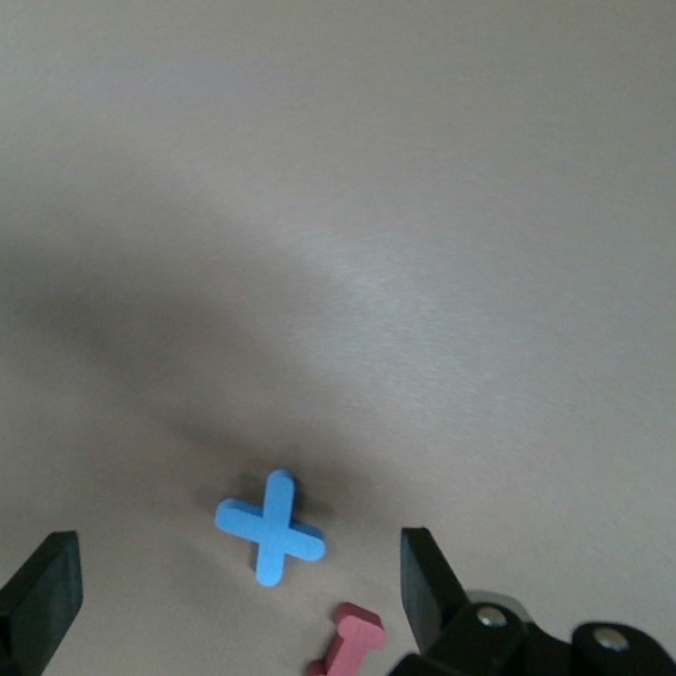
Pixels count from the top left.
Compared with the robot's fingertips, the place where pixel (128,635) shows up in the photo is lower.
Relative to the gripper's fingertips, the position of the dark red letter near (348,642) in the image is lower.
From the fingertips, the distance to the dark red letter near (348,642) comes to 5.7 cm.
